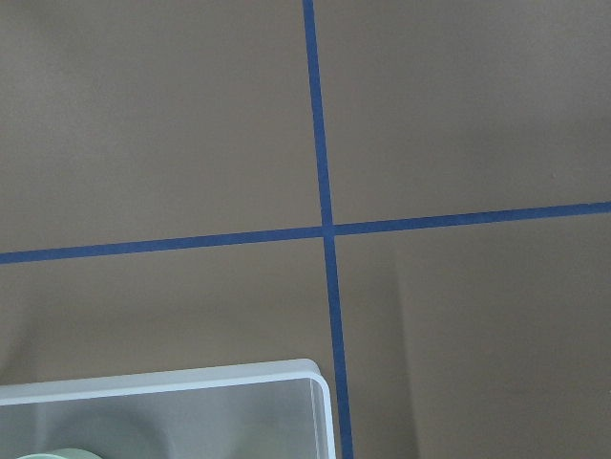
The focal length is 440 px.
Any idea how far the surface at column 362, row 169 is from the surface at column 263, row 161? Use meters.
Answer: Somewhere around 0.093 meters.
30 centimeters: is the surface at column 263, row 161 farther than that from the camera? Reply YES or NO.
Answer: YES.
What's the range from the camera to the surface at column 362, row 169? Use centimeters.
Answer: Approximately 41.0 centimeters.
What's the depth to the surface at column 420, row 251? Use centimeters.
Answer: Depth: 40.0 centimeters.
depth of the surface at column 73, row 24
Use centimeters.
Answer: Estimated at 43.9 centimeters.
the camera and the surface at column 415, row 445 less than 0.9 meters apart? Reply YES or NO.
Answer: YES.
